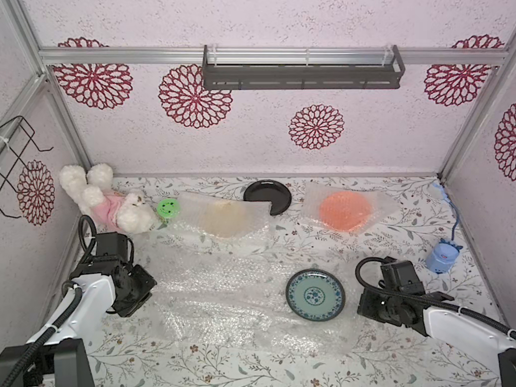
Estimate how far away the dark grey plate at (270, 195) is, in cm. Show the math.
Physical size ≈ 14.1 cm
Edges: (250, 185), (290, 205)
Size in pixels = √((290 - 250)² + (205 - 185)²) = 45 px
Focal length ≈ 370 px
Depth = focal length · physical size / size in pixels = 370 · 14.1 / 45 = 115.9 cm
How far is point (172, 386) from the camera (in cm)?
82.7
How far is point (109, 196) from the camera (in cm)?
103.1
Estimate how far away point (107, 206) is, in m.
1.016
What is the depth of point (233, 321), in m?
0.890
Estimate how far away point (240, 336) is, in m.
0.876
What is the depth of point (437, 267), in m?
0.990
